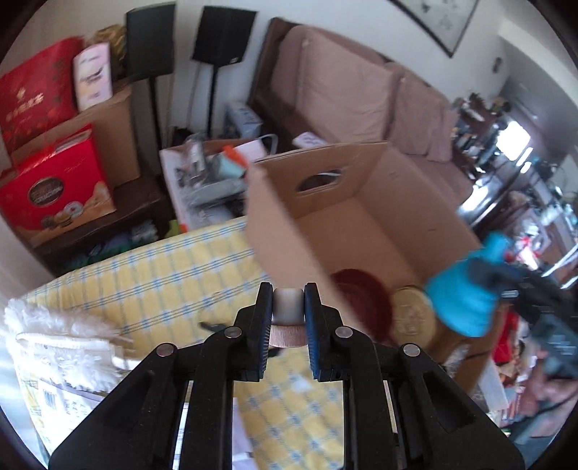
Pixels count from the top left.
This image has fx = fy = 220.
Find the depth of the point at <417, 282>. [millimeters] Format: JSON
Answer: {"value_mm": 353}
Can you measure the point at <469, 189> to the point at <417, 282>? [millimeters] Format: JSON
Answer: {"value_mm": 1724}
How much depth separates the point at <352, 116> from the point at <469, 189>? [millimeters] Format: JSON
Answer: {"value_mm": 590}
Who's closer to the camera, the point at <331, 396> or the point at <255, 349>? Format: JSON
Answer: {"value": "point at <255, 349>"}
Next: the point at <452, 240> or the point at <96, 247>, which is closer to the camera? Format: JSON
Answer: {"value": "point at <452, 240>"}
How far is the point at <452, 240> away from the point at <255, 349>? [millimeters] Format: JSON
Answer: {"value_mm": 347}
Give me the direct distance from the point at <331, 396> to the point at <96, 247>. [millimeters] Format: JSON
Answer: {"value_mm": 716}
